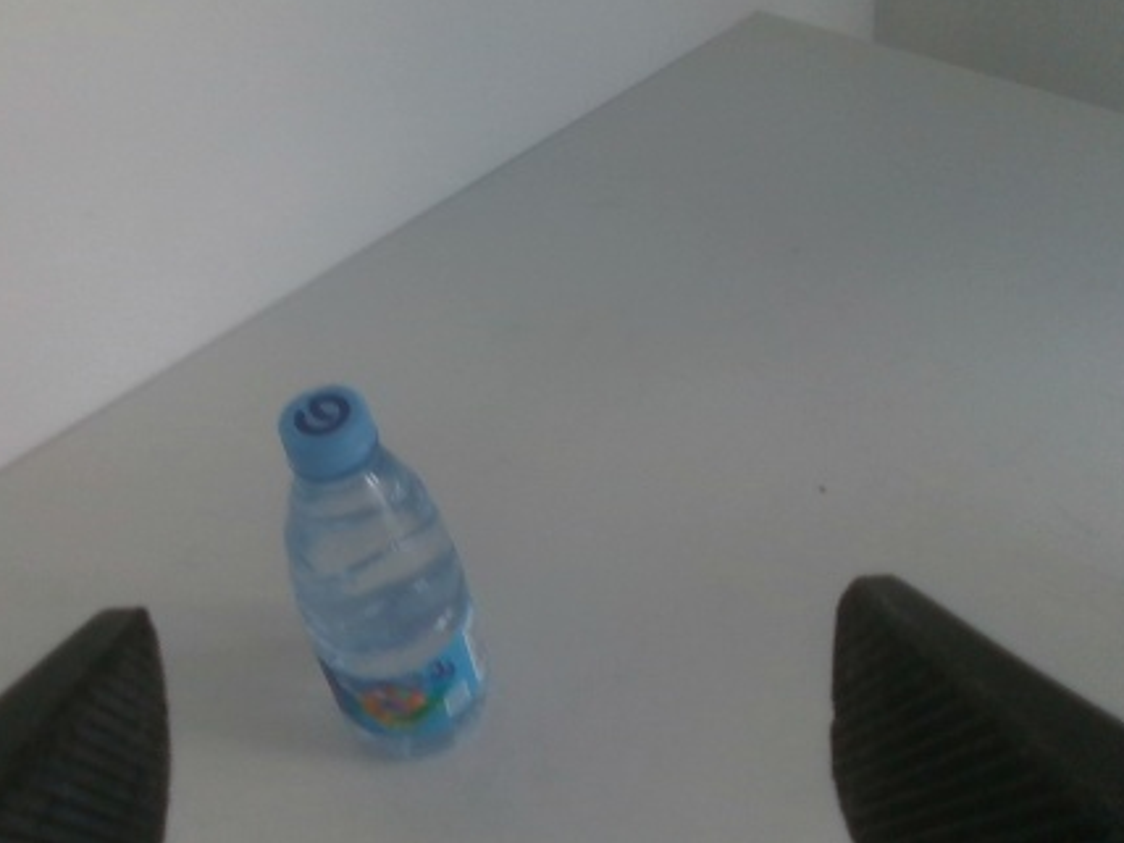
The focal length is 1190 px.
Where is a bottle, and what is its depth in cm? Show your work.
Location: (384, 605)
Edge pixels: (295, 597), (452, 545)
Span in pixels = √((452 - 295)² + (597 - 545)²) = 165 px
Actual span ≈ 5.8 cm
Distance = focal length × actual span / span in pixels = 1190 × 5.8 / 165 = 41.8 cm
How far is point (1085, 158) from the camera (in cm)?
69.5
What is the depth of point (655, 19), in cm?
82.5
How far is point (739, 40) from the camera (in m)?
0.883
